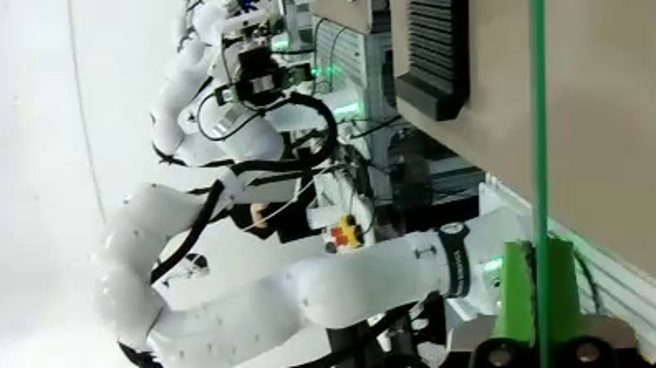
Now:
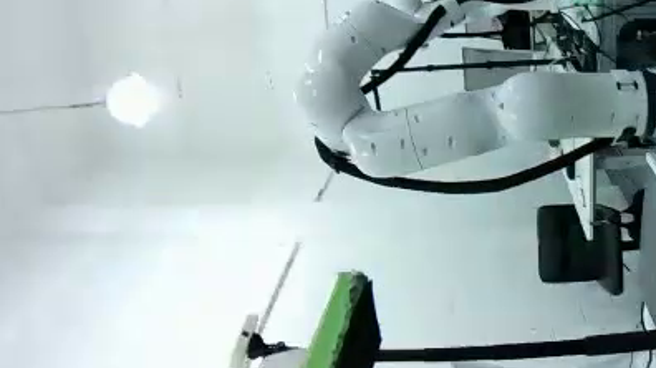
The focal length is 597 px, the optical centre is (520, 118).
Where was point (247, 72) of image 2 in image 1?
[13, 191]
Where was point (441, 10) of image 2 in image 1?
[219, 186]
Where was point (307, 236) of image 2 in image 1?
[100, 365]
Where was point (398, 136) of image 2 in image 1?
[205, 341]
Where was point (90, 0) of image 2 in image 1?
out of view
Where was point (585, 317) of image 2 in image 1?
out of view
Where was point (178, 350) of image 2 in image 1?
out of view
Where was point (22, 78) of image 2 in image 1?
out of view
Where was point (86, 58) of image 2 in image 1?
out of view
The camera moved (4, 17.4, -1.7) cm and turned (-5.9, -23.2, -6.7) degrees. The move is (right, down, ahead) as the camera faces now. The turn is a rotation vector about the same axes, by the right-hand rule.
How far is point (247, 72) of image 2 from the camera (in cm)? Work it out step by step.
Match in image 1: (13, 191)
Lens distortion: too large to triangulate
Depth by eye ~ 508.3 cm
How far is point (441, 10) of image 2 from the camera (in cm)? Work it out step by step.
Match in image 1: (219, 186)
Lens distortion: too large to triangulate
Depth by eye ~ 109.5 cm
